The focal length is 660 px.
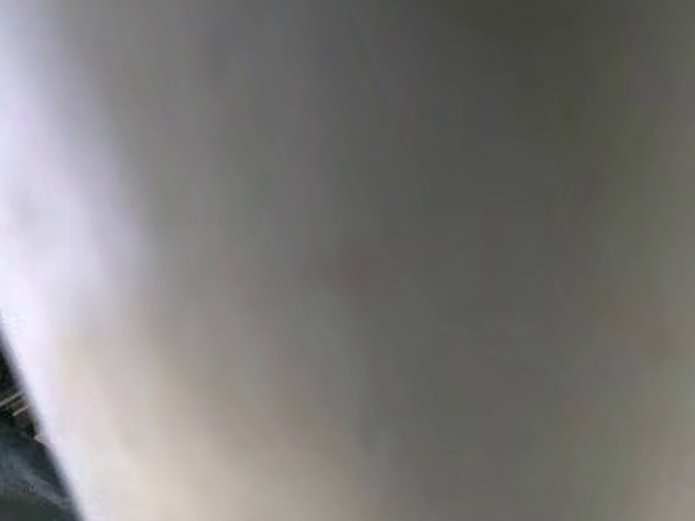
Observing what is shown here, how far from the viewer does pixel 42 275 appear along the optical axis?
2.63 inches

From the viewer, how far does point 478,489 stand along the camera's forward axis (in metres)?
0.060

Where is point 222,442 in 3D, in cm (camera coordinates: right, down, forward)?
(-1.2, 1.8, 6.3)

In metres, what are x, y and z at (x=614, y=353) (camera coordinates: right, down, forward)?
(0.025, 0.009, 0.061)

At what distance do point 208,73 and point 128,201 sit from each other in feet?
0.046

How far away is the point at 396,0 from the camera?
0.175 feet

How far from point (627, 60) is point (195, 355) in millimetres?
47

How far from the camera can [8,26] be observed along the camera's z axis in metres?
0.062

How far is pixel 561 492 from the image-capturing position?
61 mm

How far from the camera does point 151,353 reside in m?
0.064

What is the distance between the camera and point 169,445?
0.213 ft

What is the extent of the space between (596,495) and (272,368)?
0.033m

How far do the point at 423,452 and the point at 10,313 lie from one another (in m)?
0.047

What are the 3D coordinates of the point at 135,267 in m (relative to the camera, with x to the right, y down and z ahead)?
(-0.020, 0.001, 0.062)

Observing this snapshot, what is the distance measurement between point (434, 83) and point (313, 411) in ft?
0.101

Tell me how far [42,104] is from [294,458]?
0.041 metres

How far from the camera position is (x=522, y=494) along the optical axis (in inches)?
2.38

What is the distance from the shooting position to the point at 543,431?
6.0cm
